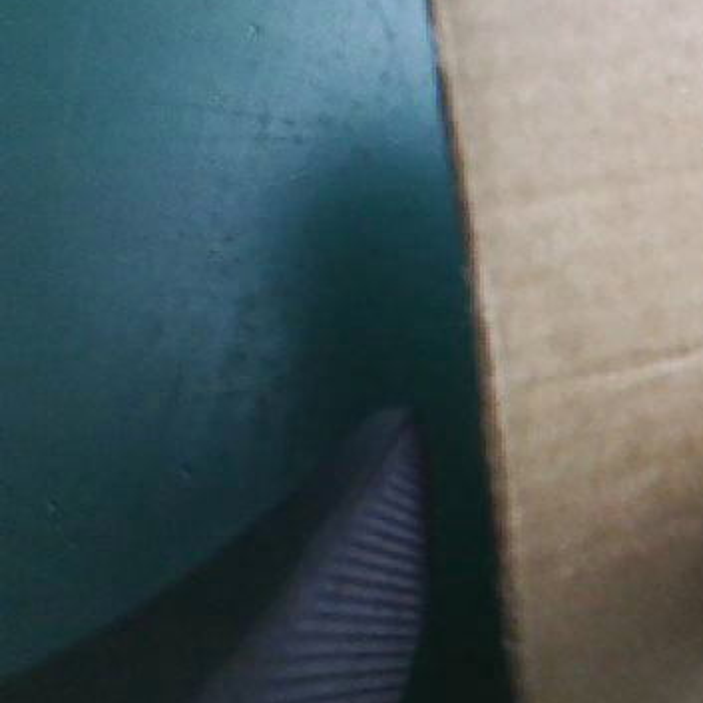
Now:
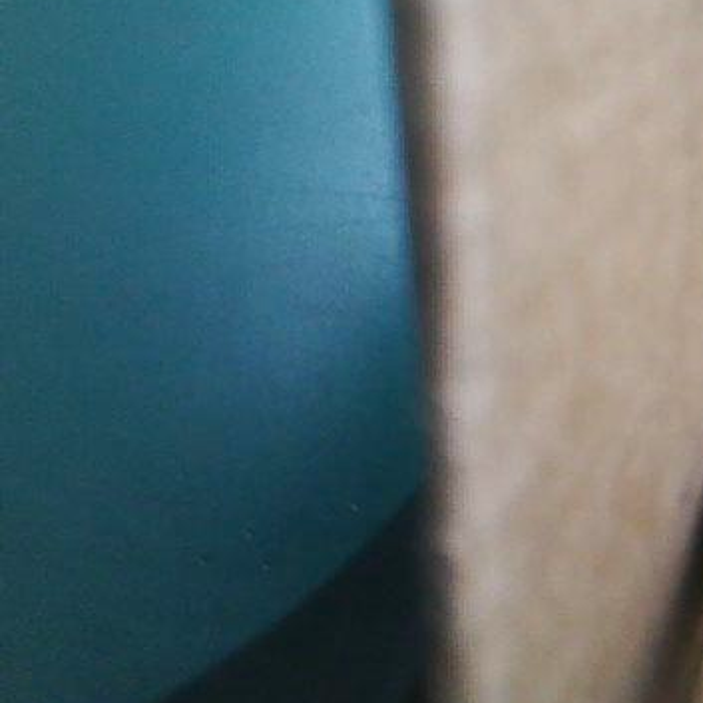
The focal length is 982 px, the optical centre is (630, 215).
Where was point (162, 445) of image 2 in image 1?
out of view
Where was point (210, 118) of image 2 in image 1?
[53, 16]
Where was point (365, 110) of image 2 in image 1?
[246, 20]
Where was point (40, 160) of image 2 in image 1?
out of view
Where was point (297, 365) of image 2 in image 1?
[155, 313]
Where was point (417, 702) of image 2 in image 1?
on the gripper
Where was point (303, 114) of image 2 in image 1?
[170, 19]
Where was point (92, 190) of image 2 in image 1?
out of view
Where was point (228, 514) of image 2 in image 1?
[63, 486]
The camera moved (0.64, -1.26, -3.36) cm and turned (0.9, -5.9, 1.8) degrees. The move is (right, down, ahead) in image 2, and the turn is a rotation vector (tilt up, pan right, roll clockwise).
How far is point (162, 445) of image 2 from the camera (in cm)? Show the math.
Same point in image 1: out of view, so can't triangulate
Estimated depth ≈ 28.4 cm
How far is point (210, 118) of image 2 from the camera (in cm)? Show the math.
Same point in image 1: (53, 16)
Lens distortion: too large to triangulate
Estimated depth ≈ 30.2 cm
